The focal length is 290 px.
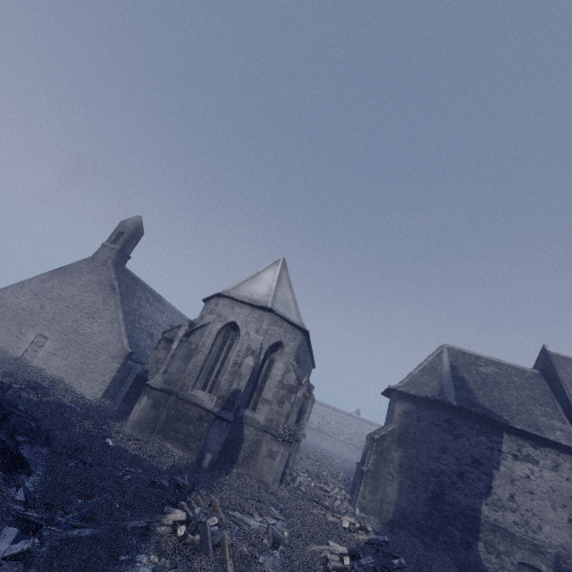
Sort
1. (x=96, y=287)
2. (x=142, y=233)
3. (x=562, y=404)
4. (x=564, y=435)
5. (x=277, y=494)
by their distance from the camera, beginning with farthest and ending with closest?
(x=142, y=233) → (x=96, y=287) → (x=562, y=404) → (x=564, y=435) → (x=277, y=494)

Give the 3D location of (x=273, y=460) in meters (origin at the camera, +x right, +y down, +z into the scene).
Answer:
(-0.58, 7.81, 12.78)

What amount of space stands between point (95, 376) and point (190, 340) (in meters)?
8.23

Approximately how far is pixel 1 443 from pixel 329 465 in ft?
101

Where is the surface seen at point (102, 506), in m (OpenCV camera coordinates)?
(-3.87, 4.65, 6.03)

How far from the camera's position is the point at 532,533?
13352mm

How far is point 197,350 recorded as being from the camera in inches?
549

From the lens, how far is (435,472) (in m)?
15.0

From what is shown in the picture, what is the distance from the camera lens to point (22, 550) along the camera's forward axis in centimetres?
412

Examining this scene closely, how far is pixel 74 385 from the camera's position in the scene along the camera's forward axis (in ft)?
56.4

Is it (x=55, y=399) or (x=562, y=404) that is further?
(x=562, y=404)

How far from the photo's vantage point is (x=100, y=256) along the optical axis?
2195 cm

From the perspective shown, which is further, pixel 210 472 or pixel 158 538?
pixel 210 472

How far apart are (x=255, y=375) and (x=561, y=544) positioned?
629 inches

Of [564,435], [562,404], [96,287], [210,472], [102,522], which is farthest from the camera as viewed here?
[96,287]

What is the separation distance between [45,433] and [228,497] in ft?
20.0

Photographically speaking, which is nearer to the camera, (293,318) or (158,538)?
(158,538)

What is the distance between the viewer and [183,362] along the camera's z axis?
13508 mm

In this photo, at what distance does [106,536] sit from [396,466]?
1581cm

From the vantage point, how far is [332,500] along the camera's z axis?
15.0 m

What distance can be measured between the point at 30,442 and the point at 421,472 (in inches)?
674

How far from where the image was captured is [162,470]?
9.48 m

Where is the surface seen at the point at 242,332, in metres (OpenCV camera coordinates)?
(-2.16, 2.29, 14.25)
